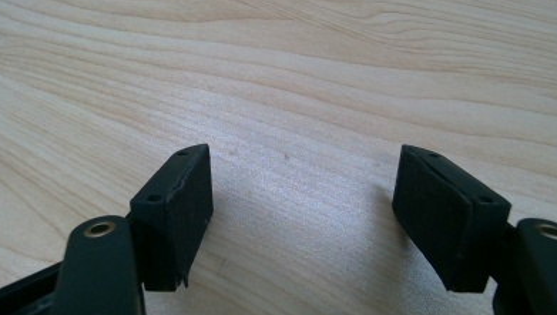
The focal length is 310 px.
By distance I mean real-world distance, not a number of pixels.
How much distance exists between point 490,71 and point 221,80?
11.9 centimetres

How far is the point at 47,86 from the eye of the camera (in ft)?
0.431

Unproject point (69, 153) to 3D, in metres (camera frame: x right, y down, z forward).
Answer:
(-0.079, -0.002, 0.116)

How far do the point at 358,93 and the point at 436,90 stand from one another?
0.034 meters

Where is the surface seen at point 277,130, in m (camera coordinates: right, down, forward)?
(-0.001, -0.011, 0.120)

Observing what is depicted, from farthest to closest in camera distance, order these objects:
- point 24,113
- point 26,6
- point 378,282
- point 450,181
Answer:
point 26,6 > point 24,113 > point 378,282 > point 450,181

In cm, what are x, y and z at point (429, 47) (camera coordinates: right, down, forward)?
(7.0, -5.1, 14.3)

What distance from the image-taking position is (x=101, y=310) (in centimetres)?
4.6

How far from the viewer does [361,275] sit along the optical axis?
9.5 cm

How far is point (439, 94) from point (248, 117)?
80 mm

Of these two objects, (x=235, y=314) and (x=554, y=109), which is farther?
(x=554, y=109)

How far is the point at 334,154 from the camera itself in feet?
0.378

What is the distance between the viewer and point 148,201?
63mm

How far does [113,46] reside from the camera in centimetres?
14.3

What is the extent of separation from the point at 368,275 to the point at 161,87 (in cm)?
10.8

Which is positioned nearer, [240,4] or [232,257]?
[232,257]

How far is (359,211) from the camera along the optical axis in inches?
4.12

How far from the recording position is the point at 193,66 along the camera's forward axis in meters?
0.137

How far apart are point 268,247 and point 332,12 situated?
0.394ft

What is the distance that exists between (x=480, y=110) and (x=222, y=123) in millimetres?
105

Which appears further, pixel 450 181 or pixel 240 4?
pixel 240 4

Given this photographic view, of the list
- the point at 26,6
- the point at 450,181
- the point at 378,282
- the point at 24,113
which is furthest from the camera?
the point at 26,6

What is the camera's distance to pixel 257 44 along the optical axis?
0.144m
